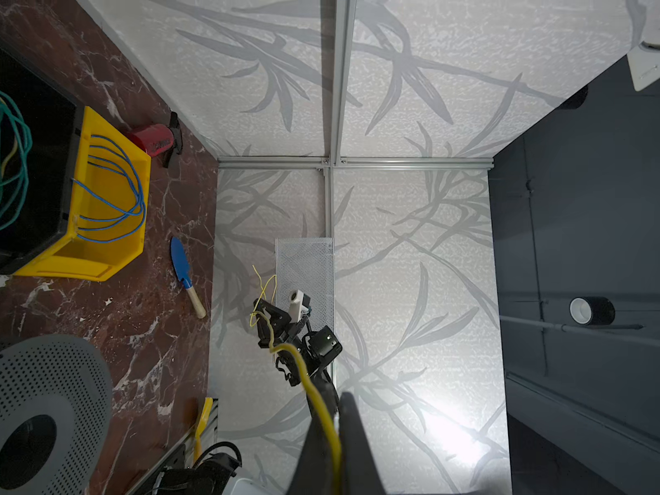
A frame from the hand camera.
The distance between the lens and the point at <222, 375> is 90.2 cm.
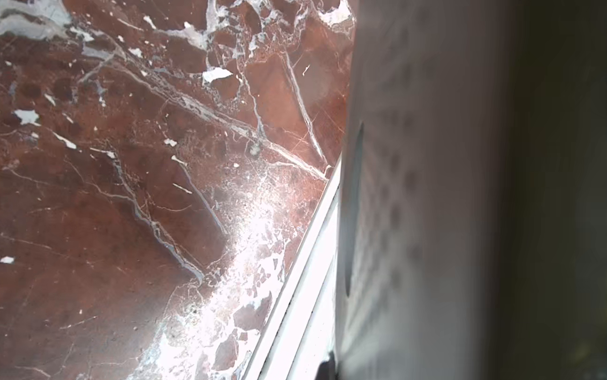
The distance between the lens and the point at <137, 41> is 27.1 cm.
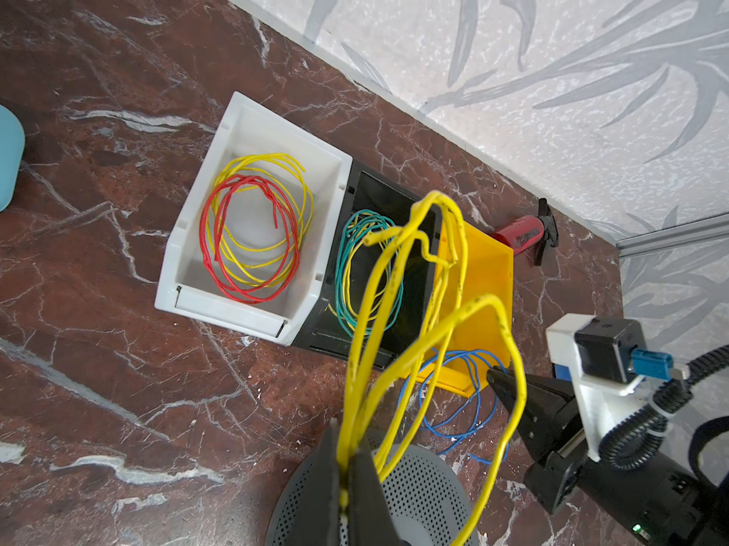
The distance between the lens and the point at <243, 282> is 28.8 cm.
